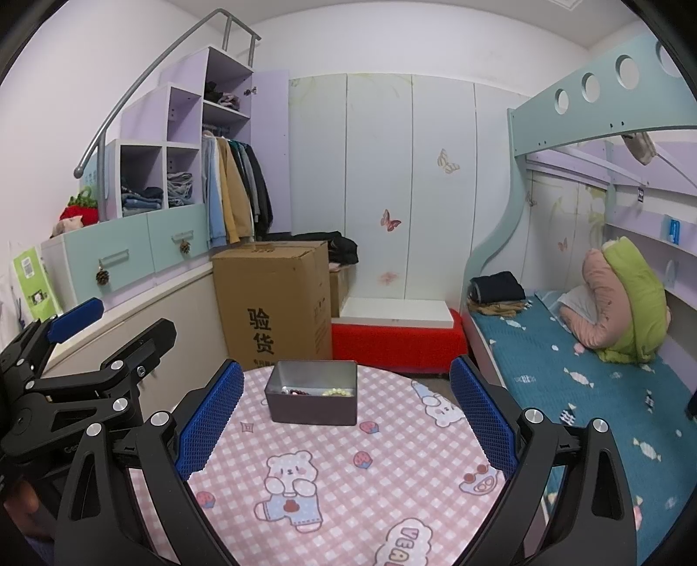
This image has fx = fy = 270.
<question>How far back from the lens is pixel (331,274), in m?</question>
<answer>1.42 m.</answer>
<question>Which of these two is further from the camera: pixel (268,286), pixel (399,145)?</question>
<answer>Pixel (399,145).</answer>
<question>Given pixel (276,201) and pixel (250,210), return the one farther from the camera.</question>
<answer>Pixel (276,201).</answer>
<question>Range to pixel (499,181), in m?</question>
<answer>1.36 m.</answer>
<question>If I'm looking through this camera, how far away is pixel (230,339), in m?</question>
<answer>1.20 m.</answer>
